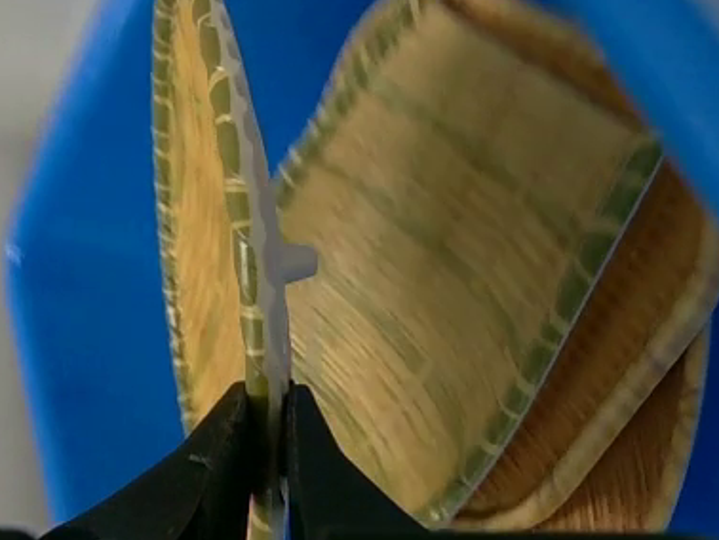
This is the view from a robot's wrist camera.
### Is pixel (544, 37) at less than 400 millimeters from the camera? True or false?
true

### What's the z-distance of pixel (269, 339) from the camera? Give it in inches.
Pixel (269, 339) sits about 5.0 inches away.

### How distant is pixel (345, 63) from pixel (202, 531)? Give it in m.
The distance is about 0.283 meters.

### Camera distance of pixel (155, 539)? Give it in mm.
That's 71 millimeters.

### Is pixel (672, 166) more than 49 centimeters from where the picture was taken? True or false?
false

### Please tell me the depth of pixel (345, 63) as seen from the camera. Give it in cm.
That's 33.3 centimeters.

